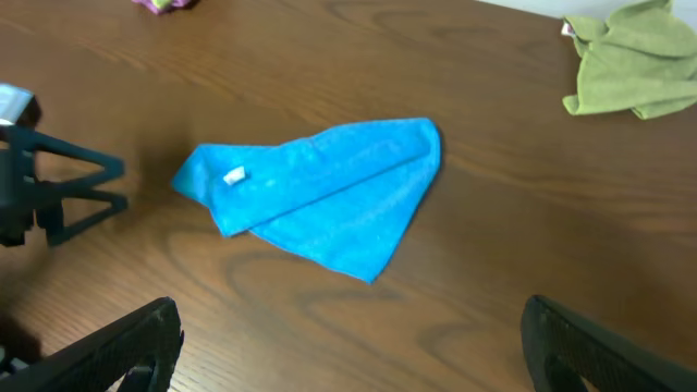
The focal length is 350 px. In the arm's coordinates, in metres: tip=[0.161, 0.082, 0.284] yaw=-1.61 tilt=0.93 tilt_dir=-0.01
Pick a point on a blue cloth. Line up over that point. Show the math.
Blue cloth: pixel (325, 199)
Going straight down, the gripper lands at: (359, 369)
Error right in the picture ≈ -0.040 m
Error up in the picture ≈ 0.188 m
Picture right, in the arm's axes = (cos(yaw), sin(yaw)) = (cos(-1.61), sin(-1.61)) = (-0.039, -0.999)
Picture up, in the arm's axes = (-sin(yaw), cos(yaw)) = (0.999, -0.039)
Move = error right · picture right + error up · picture up = -0.040 · (-0.039, -0.999) + 0.188 · (0.999, -0.039) = (0.189, 0.033) m
New position = tip + move = (0.161, 0.082) + (0.189, 0.033) = (0.350, 0.115) m
Length of the move = √(0.189² + 0.033²) = 0.192 m
Already lined up (within 0.02 m)? 0.192 ≥ 0.02, so no
